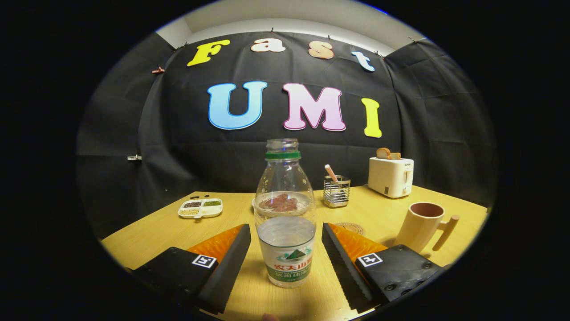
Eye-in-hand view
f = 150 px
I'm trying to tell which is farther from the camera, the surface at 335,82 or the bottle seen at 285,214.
The surface at 335,82 is the more distant one.
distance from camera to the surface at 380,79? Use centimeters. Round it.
It's roughly 77 centimeters from the lens.
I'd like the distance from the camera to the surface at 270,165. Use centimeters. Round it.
14 centimeters, roughly.
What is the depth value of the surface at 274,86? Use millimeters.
633 millimeters.
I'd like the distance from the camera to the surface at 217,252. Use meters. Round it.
It's 0.08 meters away.
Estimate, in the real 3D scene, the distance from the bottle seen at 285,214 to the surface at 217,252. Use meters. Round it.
Approximately 0.07 meters.
